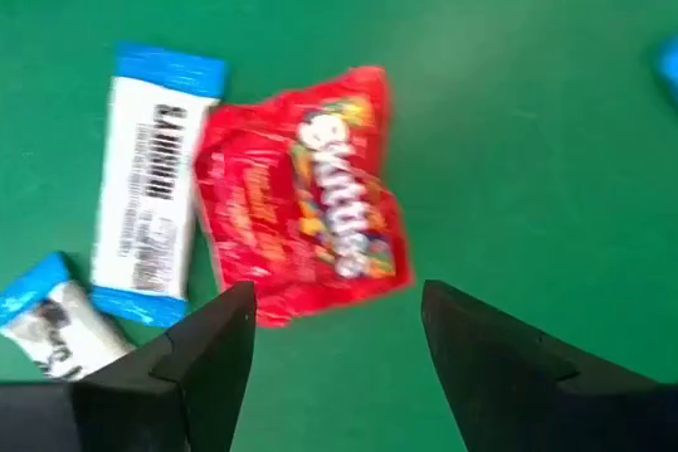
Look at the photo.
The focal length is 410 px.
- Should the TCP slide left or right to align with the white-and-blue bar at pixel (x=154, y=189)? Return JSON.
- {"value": "left"}
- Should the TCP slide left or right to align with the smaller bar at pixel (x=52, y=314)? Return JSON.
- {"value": "left"}
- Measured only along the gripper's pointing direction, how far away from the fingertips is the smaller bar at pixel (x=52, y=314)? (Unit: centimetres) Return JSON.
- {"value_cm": 2.5}
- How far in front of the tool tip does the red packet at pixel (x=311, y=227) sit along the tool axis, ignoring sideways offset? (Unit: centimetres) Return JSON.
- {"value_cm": 3.5}
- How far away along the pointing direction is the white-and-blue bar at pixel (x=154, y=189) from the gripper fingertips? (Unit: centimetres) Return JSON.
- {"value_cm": 3.5}
